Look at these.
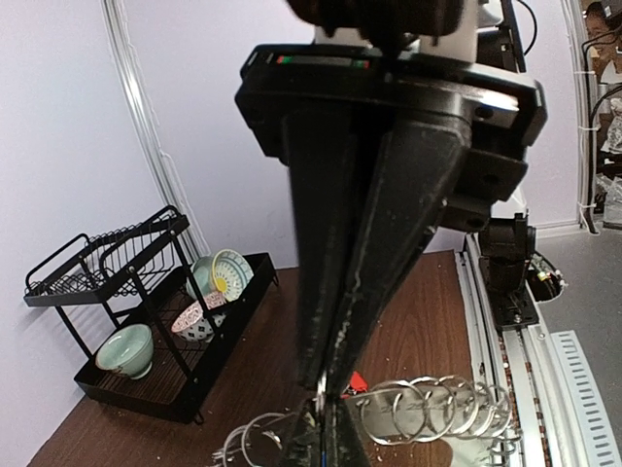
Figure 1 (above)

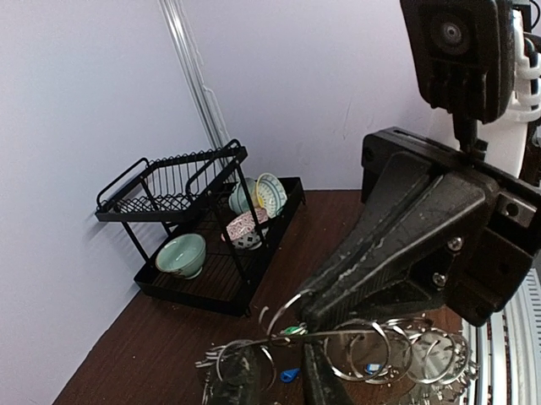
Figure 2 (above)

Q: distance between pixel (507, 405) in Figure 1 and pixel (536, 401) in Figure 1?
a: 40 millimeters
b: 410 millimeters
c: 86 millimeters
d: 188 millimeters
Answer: a
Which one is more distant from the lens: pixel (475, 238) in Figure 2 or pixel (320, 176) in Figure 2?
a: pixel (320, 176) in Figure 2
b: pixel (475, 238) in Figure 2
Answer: a
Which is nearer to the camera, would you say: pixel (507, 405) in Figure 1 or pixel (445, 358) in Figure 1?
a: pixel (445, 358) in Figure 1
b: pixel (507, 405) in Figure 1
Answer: b
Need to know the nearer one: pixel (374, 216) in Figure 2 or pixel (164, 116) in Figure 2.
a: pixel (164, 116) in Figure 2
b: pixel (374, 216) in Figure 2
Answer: b
